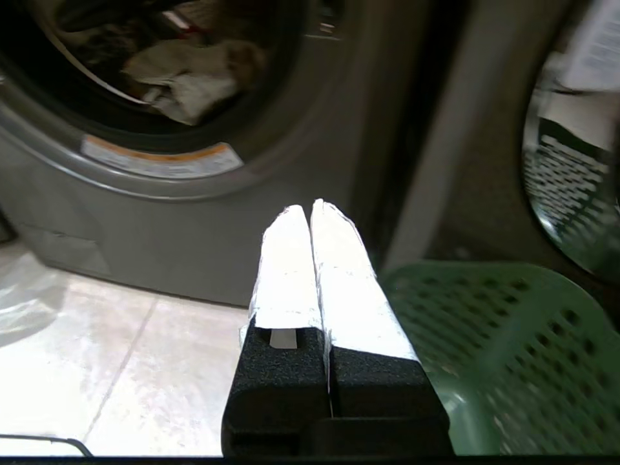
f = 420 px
Query: Pixel (24, 267) or pixel (493, 245): which one is farther away from the camera? Use a full sentence.
Result: Measured from the camera, the farther of pixel (24, 267) and pixel (493, 245) is pixel (24, 267).
Query: Where along the depth axis is pixel (162, 328), counting from the camera? Use a full sentence.
Result: The depth at pixel (162, 328) is 78.1 centimetres.
Query: Could you work out the distance between pixel (243, 132) and pixel (493, 245)? Use a full sentence.
Result: The vector from pixel (243, 132) to pixel (493, 245) has a length of 35.3 centimetres.
Query: Depth estimate for pixel (19, 329), please. Use a full sentence.
Result: The camera is separated from pixel (19, 329) by 74.8 centimetres.
Query: Of pixel (124, 270) and pixel (243, 132), which lies nearer to the camera? Use a full sentence.
Result: Of pixel (124, 270) and pixel (243, 132), the camera is closer to pixel (243, 132).
Query: Camera distance of pixel (62, 334)? Use a full sentence.
Result: The camera is separated from pixel (62, 334) by 75.1 centimetres.
